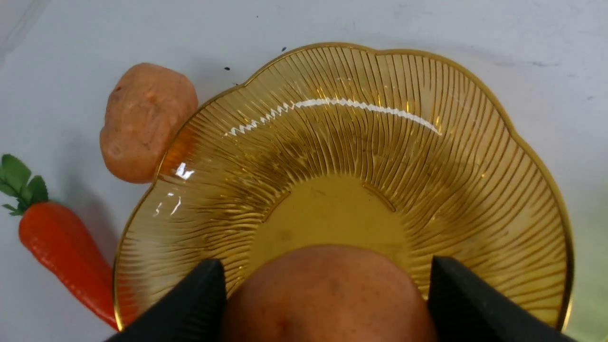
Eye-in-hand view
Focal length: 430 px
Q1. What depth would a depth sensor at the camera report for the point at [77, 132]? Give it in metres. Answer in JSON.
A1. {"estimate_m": 0.367}

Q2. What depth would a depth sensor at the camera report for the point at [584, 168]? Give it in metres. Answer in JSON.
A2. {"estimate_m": 0.224}

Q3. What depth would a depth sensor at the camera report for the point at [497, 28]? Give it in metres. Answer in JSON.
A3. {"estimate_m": 0.266}

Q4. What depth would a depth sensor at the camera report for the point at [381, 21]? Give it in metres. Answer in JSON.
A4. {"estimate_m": 0.289}

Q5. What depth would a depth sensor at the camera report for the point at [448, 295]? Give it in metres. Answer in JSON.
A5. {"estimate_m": 0.099}

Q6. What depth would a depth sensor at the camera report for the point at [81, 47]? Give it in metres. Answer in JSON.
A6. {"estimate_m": 0.401}

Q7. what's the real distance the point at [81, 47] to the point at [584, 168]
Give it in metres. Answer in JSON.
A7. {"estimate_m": 0.411}

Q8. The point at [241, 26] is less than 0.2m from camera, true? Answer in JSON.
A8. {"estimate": false}

